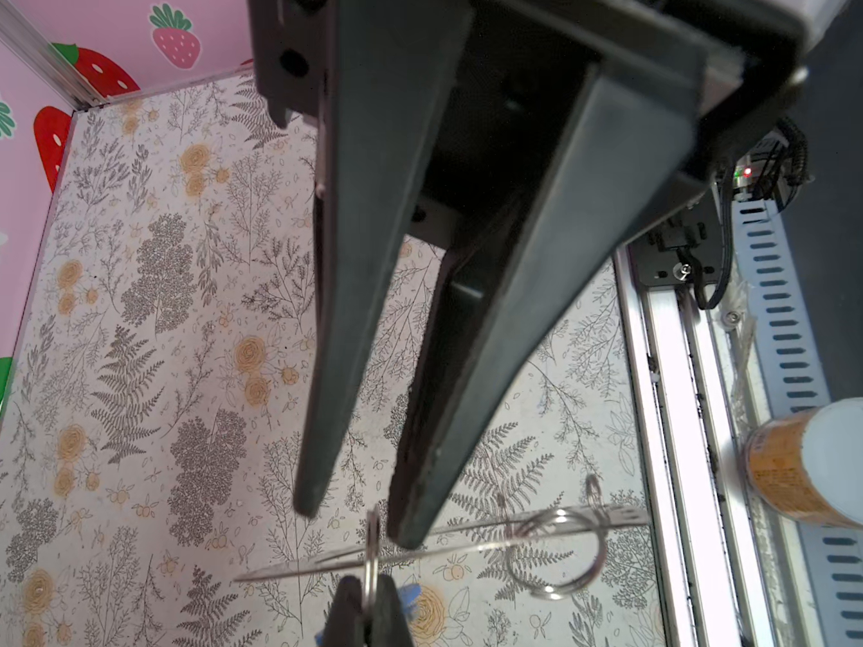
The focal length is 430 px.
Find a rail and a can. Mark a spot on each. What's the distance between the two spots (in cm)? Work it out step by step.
Rail: at (671, 413), depth ≈ 35.8 cm
Can: at (851, 463), depth ≈ 26.7 cm
Difference across the image ≈ 5.1 cm
Depth difference = 35.8 - 26.7 = 9.1 cm
Straight-line distance = sqrt(difference across the image^2 + depth difference^2) = sqrt(5.1^2 + 9.1^2) = 10.4 cm
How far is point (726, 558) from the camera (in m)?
0.325
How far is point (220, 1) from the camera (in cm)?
56.9
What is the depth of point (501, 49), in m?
0.069
